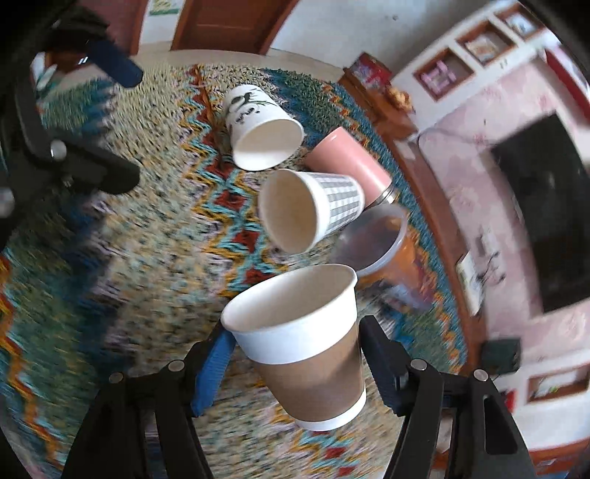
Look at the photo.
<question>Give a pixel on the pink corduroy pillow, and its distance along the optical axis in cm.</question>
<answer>not visible</answer>
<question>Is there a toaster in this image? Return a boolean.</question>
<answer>false</answer>
